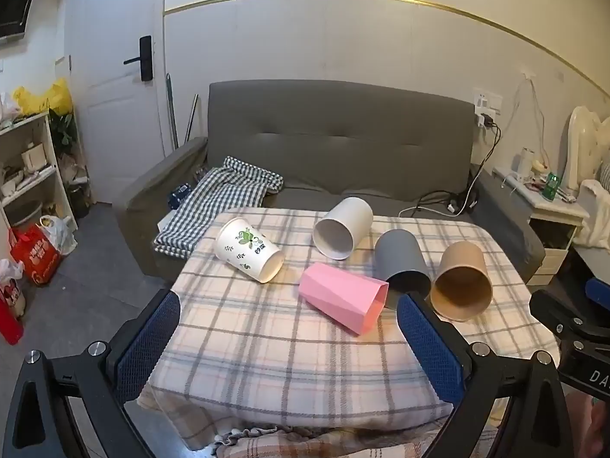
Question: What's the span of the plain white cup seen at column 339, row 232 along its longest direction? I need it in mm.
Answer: 114

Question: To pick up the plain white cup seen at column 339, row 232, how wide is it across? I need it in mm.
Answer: 64

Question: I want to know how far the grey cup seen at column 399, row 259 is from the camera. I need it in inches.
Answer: 12

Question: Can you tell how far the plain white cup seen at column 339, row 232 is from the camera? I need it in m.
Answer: 0.41

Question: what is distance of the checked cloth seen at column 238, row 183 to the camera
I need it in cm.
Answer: 99

